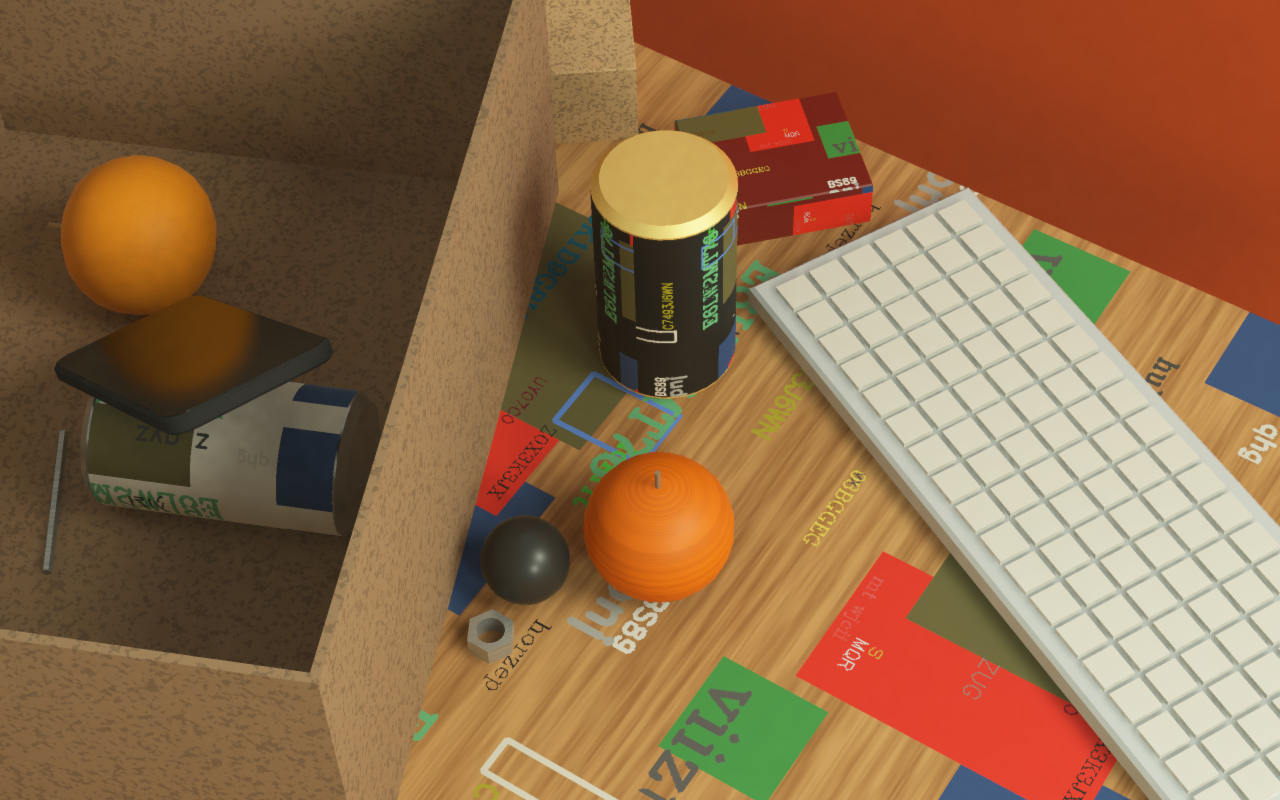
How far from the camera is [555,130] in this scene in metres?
1.231

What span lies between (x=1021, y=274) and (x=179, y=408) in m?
0.428

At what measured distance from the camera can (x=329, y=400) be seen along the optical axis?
1053 millimetres

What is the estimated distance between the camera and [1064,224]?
1607 mm

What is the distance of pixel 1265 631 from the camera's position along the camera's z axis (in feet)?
3.374

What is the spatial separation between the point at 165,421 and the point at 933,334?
14.98 inches

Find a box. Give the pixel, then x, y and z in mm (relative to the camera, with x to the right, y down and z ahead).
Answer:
(592, 70), at (-24, -166, 1200)

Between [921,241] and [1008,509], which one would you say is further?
[921,241]

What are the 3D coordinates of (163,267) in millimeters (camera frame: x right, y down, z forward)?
(-225, -63, 1121)

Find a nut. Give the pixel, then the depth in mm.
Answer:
(489,624), 1053 mm

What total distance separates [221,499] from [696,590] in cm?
21.4

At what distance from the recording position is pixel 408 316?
116.6 cm

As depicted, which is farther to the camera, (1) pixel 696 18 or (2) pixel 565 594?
(1) pixel 696 18

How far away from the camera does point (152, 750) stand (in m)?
0.908

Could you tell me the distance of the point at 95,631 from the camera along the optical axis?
41.65 inches

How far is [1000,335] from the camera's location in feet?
3.721

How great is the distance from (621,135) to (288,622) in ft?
1.086

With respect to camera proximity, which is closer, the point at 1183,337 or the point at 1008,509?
the point at 1008,509

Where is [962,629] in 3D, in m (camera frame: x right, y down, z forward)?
(0.143, 0.102, 1.052)
